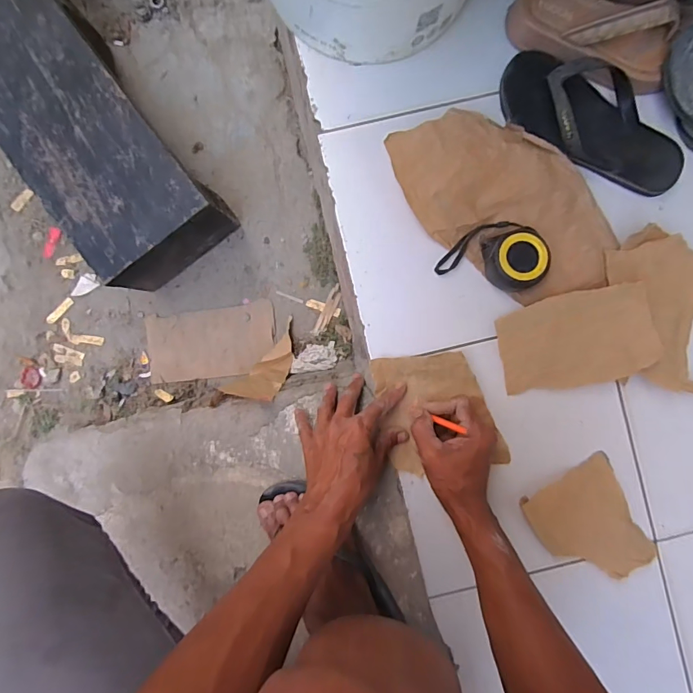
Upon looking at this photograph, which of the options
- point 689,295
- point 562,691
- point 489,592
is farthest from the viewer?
point 689,295

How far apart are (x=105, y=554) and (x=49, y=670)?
0.332 ft

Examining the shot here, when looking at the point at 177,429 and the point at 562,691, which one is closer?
the point at 562,691

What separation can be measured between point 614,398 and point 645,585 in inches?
9.41

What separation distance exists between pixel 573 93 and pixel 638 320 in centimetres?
28.5

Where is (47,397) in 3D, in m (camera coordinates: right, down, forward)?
(-0.534, 0.092, 0.770)

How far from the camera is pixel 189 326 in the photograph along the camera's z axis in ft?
2.452

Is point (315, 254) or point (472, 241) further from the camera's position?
point (315, 254)

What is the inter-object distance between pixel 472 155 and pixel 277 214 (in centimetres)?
34.9

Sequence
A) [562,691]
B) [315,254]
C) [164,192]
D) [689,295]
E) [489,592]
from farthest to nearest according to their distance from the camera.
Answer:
[315,254], [164,192], [689,295], [489,592], [562,691]

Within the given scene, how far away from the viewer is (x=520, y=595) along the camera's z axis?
41.0cm

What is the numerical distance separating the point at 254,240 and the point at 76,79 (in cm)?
31.5

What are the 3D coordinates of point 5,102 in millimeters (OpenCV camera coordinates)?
(-475, -340, 606)

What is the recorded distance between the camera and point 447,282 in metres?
0.544

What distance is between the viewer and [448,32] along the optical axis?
0.550m

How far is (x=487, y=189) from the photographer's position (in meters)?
0.522

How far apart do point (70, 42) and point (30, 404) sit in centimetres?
58.1

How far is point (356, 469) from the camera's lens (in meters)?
0.461

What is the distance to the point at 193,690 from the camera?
292mm

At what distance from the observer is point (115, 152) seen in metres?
0.601

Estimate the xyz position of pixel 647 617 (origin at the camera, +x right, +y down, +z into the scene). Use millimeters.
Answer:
(384, 346, 544)

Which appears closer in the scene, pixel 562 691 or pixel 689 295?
pixel 562 691

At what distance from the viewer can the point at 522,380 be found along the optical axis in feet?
1.774
